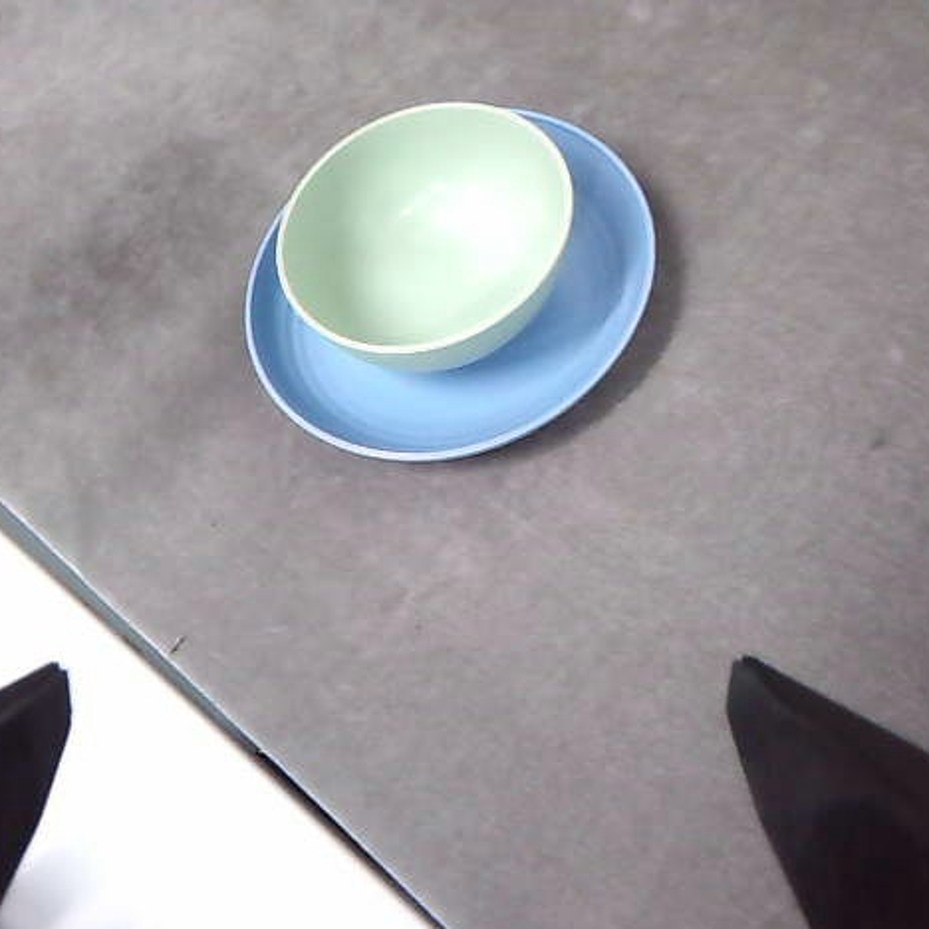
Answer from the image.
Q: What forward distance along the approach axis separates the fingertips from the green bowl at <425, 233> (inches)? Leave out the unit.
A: 14.1
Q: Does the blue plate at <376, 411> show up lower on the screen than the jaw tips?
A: No.
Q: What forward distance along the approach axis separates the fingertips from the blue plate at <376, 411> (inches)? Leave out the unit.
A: 11.9
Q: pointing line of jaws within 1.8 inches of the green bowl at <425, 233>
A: Yes.
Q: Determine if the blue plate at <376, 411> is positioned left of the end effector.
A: Yes.
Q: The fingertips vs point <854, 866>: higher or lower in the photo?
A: Higher.
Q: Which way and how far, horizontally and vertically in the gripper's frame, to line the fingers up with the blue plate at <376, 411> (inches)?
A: 0.4 to the left; 2.1 down
